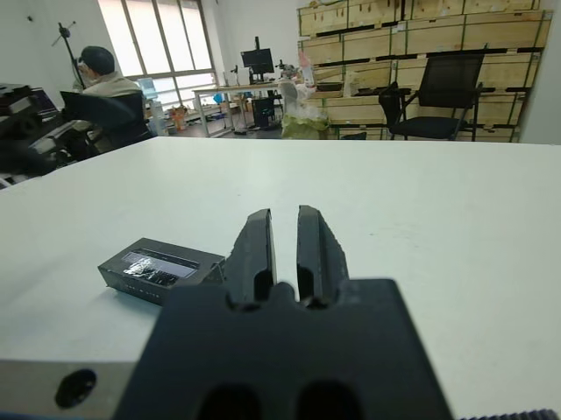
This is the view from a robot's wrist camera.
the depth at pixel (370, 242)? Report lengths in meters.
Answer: 0.299
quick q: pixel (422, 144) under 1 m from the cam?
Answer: Yes.
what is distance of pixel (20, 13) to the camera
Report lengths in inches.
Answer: 94.8
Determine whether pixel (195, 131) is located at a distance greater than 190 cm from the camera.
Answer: Yes.
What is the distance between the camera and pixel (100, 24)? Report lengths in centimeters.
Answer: 314.0
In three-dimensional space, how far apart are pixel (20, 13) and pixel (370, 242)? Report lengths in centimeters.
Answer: 414.3
